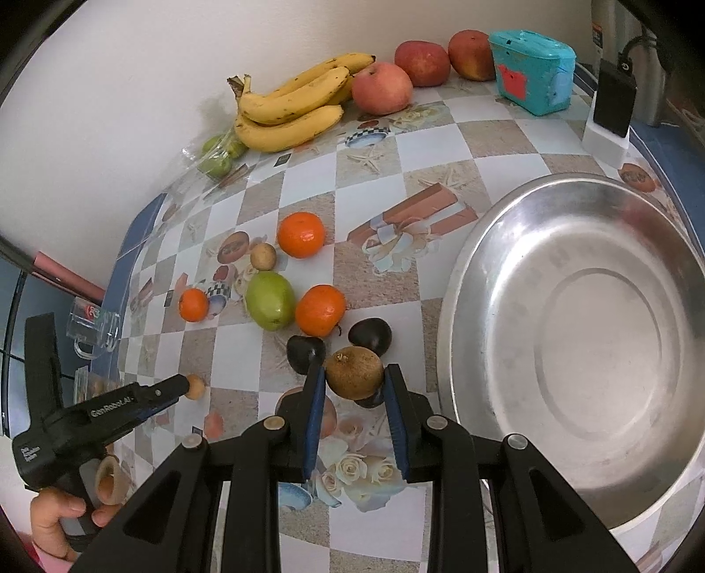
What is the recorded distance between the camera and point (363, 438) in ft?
0.53

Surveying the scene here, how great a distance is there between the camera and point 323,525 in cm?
14.5

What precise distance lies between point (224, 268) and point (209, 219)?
107 millimetres

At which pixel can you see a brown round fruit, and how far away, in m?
(354, 373), 0.113 m

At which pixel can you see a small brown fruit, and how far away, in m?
(263, 257), 0.229 m

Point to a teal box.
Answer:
(531, 71)

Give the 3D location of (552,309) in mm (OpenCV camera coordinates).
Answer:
(129, 4, 138)

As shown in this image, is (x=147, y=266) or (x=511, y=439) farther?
(x=147, y=266)

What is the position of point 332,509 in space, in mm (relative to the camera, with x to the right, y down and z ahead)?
(-14, 145, 148)

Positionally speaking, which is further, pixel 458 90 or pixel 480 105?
pixel 458 90

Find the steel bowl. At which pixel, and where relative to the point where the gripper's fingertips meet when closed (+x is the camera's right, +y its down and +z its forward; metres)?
(573, 335), offset (0.140, -0.016, -0.002)

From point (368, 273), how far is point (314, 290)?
4.6cm

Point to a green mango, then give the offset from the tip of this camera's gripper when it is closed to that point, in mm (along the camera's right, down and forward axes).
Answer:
[270, 300], offset (-60, -38, 60)

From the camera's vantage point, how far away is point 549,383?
4.95 inches

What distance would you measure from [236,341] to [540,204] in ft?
0.89

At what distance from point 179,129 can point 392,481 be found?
0.64m

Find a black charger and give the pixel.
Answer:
(613, 104)

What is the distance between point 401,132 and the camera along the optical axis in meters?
0.24

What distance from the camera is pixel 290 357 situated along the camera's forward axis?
0.599ft

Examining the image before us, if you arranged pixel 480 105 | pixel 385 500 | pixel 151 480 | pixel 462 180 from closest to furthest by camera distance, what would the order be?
pixel 151 480
pixel 385 500
pixel 462 180
pixel 480 105

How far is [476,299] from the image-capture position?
0.15m

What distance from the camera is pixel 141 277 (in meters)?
0.38

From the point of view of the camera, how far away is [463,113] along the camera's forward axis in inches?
8.62
